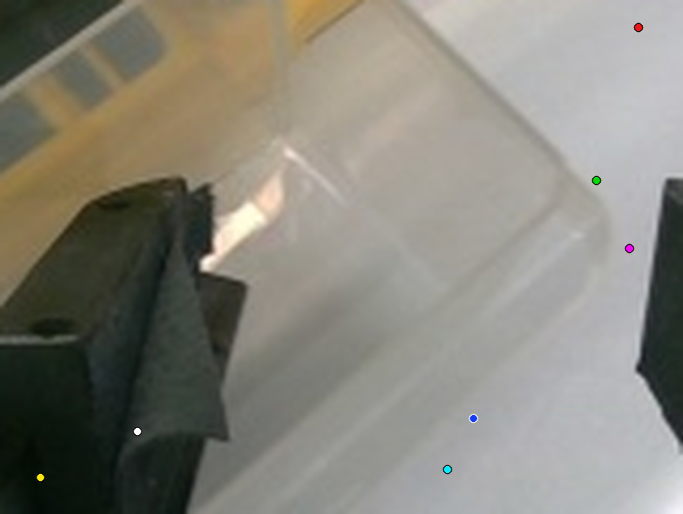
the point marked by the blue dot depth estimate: 223 millimeters
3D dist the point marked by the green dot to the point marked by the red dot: 51 millimeters
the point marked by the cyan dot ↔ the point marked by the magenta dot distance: 76 millimeters
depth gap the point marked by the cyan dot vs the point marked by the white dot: 132 millimeters
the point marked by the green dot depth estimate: 247 millimeters
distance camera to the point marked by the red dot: 264 millimeters
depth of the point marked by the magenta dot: 240 millimeters
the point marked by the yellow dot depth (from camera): 80 millimeters
